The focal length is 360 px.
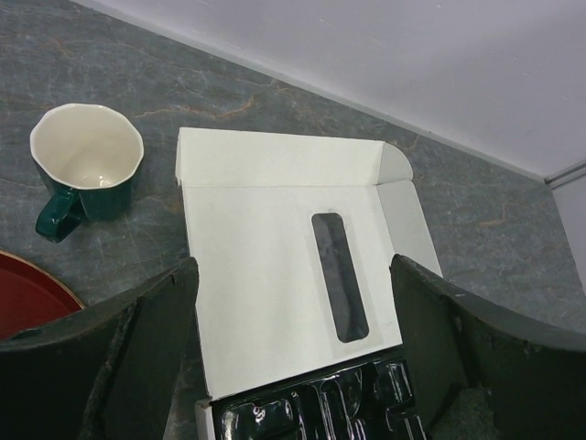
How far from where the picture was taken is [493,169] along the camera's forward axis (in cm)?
77.8

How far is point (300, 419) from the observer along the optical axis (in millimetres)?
362

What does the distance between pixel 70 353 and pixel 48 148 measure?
12.46 inches

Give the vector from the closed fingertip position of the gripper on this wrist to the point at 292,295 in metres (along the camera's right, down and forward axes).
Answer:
(-0.005, 0.060, 0.235)

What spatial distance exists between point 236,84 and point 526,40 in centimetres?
45.9

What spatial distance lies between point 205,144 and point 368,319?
0.873 ft

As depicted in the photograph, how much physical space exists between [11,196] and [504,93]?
75.7cm

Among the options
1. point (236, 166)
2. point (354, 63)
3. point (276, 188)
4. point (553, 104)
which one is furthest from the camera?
point (553, 104)

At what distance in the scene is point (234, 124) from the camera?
1.695ft

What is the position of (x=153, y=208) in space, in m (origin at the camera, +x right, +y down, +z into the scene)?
(-0.169, -0.015, 0.419)

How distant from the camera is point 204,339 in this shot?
328 mm

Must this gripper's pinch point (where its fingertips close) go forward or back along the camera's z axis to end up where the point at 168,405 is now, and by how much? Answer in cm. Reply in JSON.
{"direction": "back", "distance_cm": 3.6}

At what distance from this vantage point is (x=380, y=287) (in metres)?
0.44

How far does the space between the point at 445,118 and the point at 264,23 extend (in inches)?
15.67

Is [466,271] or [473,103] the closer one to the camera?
[466,271]

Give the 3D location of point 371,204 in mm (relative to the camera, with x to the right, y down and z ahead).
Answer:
(97, -22, 479)

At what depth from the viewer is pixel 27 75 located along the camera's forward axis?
0.41 metres

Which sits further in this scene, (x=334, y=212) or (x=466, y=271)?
(x=466, y=271)

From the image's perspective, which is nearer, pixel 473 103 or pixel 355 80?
pixel 355 80

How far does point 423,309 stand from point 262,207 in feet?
1.01

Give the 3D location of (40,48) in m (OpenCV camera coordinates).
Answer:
(-0.313, -0.210, 0.432)

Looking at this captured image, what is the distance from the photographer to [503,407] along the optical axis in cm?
6.9

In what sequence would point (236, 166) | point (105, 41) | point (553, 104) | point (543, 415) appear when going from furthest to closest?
point (553, 104), point (105, 41), point (236, 166), point (543, 415)

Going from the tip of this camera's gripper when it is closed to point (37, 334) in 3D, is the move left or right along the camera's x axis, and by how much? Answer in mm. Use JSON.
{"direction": "left", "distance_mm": 54}

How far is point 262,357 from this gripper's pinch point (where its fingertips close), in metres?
0.23

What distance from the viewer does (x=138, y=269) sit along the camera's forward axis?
0.39 metres

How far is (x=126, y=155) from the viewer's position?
1.155 feet
